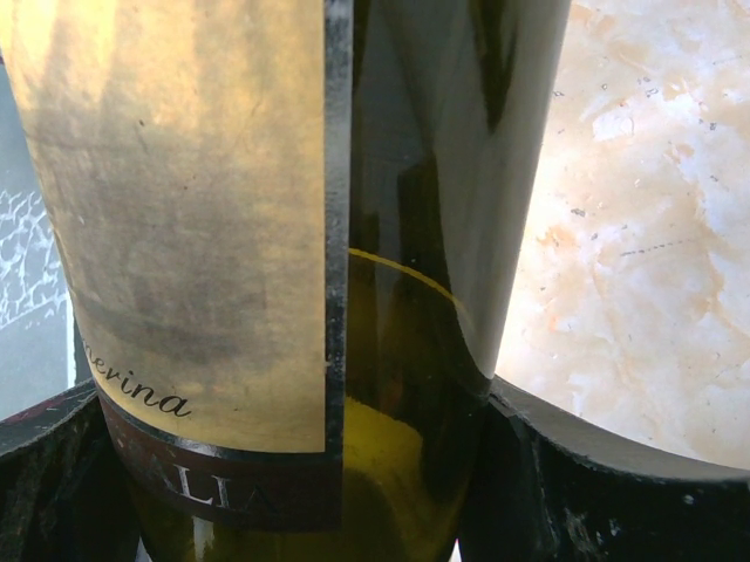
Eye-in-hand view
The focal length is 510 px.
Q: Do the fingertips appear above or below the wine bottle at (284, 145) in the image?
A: In the image, the fingertips are below the wine bottle at (284, 145).
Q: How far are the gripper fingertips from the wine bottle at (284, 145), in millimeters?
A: Looks like 102 mm.
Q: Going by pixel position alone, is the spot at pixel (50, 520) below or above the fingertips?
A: The spot at pixel (50, 520) appears below the fingertips in the photo.
